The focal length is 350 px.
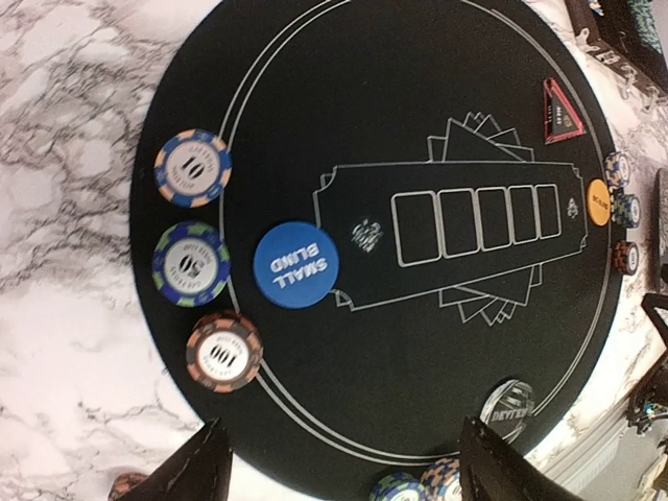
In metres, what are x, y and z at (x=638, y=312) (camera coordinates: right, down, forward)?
(0.408, 0.075, 0.360)

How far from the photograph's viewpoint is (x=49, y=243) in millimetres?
153

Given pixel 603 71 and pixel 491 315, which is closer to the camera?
pixel 491 315

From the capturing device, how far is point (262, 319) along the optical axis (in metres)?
0.195

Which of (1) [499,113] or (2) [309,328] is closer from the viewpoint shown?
(2) [309,328]

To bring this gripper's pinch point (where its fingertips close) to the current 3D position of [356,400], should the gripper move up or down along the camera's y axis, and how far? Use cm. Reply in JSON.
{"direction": "down", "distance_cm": 4.0}

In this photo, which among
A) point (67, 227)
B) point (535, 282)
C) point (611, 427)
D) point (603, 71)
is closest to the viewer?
point (67, 227)

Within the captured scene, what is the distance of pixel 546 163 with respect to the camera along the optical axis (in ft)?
0.886

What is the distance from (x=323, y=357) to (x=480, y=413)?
5.95 inches

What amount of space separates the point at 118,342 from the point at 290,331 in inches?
4.03

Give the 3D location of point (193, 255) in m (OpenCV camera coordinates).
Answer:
(-0.073, -0.001, 0.165)

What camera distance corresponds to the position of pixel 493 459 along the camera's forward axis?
0.068 meters

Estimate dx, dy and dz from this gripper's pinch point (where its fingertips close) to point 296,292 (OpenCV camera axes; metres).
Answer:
(-0.026, -0.033, 0.104)

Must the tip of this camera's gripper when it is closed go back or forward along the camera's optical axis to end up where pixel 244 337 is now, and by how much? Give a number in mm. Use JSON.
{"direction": "forward", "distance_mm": 82}

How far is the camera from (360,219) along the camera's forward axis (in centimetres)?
21.2

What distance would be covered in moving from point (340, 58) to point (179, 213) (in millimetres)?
139

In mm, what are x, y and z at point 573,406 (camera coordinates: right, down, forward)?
(260, 167, 311)

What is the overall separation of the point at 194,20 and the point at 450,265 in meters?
0.235

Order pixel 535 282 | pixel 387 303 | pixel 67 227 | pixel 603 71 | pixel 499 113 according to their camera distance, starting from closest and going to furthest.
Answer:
pixel 67 227
pixel 387 303
pixel 499 113
pixel 535 282
pixel 603 71

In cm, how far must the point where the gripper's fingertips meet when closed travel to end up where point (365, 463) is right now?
16.1

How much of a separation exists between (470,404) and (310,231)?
186 millimetres

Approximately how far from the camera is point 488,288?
25.0 centimetres

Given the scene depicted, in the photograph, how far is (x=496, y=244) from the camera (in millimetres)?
250

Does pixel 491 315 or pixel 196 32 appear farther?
pixel 491 315

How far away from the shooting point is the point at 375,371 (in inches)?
8.67

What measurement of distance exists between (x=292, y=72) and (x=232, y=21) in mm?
53

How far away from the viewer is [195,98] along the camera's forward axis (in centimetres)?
17.5
